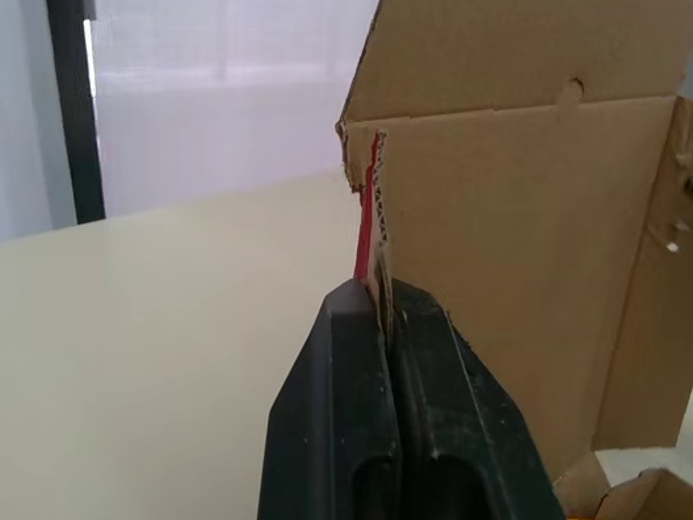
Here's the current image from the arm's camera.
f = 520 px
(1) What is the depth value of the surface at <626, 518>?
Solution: 264 mm
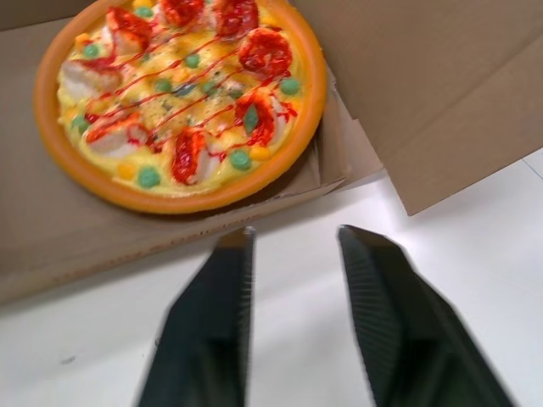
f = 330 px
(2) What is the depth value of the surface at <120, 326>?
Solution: 162 mm
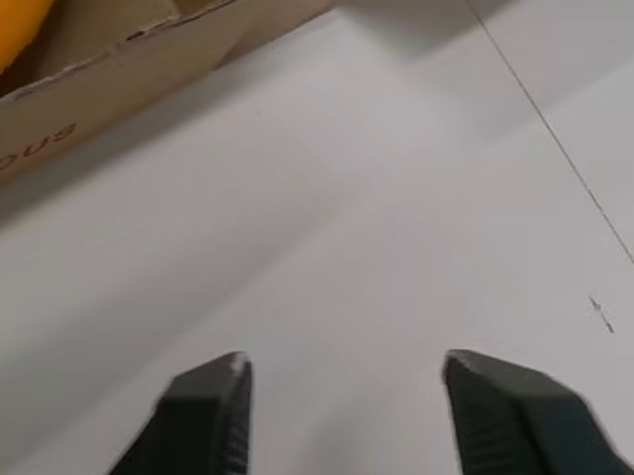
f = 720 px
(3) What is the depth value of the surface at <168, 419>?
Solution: 73 mm
